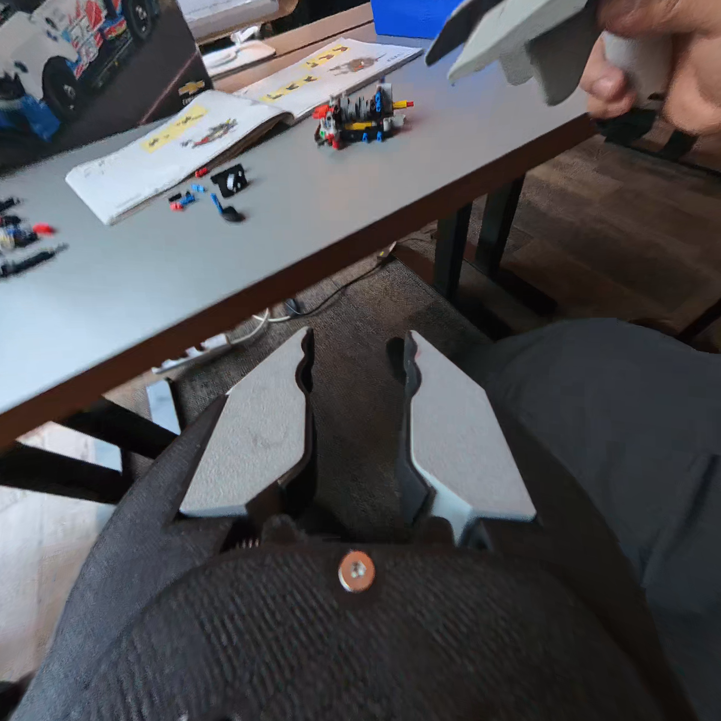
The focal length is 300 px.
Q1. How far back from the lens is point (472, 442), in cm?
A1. 7.8 cm

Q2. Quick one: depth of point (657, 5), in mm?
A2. 146 mm

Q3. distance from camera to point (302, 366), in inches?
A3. 4.2 in

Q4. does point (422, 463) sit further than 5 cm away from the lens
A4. yes

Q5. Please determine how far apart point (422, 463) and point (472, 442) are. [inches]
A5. 0.6 in

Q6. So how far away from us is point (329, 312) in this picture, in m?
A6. 1.149 m

